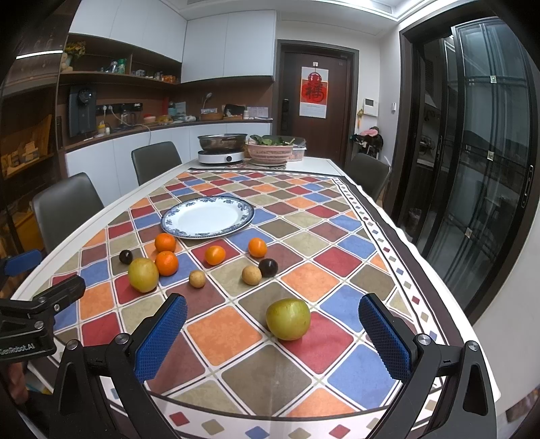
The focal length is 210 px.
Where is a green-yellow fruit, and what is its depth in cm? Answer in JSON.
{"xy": [288, 318], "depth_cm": 19.8}
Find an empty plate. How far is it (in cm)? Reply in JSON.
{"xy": [208, 217], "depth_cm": 46.5}
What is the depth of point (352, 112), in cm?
203.5
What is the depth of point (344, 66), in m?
1.863
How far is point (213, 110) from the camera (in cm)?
204.7
